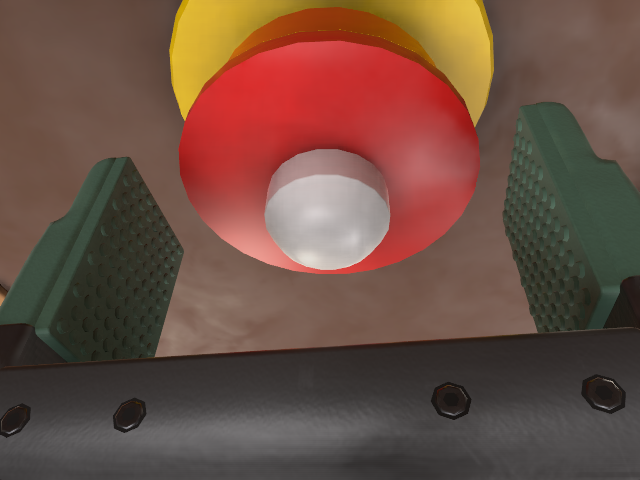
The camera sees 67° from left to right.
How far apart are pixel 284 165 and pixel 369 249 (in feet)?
0.104

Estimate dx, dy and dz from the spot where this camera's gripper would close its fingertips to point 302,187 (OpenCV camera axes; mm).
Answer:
(-6, 1, -11)

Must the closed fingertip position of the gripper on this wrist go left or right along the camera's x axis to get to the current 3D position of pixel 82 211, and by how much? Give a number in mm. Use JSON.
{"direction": "left", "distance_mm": 55}

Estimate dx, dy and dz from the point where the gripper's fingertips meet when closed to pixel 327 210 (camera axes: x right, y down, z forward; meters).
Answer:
(0.000, 0.007, -0.013)

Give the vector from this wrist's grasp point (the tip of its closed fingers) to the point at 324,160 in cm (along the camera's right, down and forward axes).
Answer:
(0.0, -0.6, -0.8)

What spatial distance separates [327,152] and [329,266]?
0.030 meters

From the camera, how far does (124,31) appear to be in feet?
0.555

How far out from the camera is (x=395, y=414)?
0.061 meters

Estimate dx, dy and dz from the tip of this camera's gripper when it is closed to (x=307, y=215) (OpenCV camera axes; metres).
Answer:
(-0.005, 0.008, -0.012)

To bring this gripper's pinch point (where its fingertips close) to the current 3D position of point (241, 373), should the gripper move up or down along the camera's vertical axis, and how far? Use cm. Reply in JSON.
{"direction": "down", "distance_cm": 3.2}

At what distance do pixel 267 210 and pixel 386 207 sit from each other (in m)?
0.031

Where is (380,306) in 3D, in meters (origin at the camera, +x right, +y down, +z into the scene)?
(0.036, 0.040, 0.290)

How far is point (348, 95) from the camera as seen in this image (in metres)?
0.117

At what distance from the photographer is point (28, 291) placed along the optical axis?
95 millimetres

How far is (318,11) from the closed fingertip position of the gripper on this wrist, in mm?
49

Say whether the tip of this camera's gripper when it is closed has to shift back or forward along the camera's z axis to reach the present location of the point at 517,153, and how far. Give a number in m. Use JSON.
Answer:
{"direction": "back", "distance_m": 0.018}

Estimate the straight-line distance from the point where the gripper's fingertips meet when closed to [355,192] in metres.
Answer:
0.014

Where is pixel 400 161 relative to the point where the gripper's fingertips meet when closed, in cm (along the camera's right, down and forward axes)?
(2.0, -0.7, -0.1)

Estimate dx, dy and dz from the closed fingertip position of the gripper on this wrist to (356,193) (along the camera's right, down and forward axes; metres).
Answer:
(0.007, 0.002, -0.011)

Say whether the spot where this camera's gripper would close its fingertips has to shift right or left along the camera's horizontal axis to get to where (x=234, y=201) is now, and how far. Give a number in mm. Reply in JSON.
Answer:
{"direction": "left", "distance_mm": 27}
